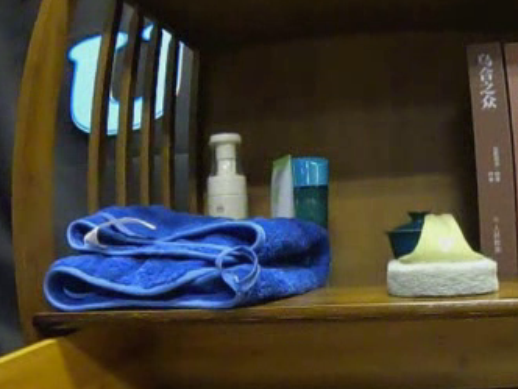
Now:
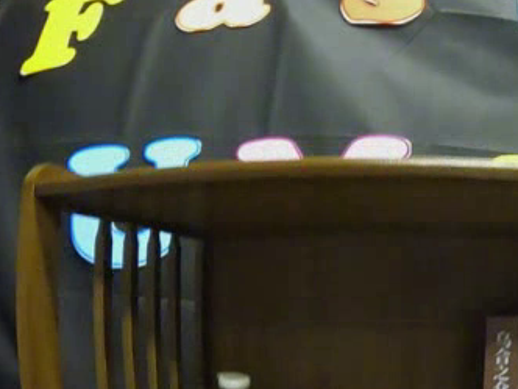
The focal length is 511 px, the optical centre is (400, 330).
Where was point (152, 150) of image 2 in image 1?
hidden
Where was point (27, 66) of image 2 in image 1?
out of view
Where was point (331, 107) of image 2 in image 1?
out of view
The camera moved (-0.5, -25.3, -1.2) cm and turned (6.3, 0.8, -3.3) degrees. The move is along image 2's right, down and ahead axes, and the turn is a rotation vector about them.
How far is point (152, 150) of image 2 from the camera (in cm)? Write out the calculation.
Match in image 1: hidden, so can't triangulate
Estimated depth ≈ 90.0 cm
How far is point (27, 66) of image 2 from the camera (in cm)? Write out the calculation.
Match in image 1: out of view, so can't triangulate
Estimated depth ≈ 86.3 cm
